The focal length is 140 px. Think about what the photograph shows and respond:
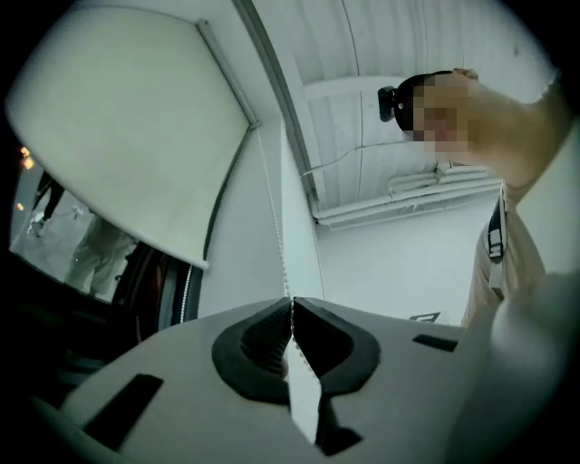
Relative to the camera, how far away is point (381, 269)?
1.516 metres

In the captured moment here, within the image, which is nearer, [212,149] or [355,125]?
[212,149]

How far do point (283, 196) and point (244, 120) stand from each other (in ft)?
2.340

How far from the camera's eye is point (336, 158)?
54.02 inches

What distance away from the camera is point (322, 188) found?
1.506 metres

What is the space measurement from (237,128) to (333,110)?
923 mm

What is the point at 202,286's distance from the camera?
30.5 centimetres

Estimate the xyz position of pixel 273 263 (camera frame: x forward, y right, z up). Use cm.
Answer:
(27.7, -3.7, -6.2)

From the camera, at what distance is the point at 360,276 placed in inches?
60.74

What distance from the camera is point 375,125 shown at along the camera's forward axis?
3.366 ft

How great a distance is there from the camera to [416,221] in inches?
65.57

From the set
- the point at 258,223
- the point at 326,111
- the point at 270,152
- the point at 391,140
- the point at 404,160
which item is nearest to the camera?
the point at 258,223

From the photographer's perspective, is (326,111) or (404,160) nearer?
(326,111)

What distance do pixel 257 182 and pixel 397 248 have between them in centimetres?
195.0

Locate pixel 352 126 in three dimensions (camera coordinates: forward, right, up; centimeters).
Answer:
(106.3, 58.0, 102.3)

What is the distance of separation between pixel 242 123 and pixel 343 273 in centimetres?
175.9

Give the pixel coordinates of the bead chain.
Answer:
(272, 209)

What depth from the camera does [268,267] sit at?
0.902 ft
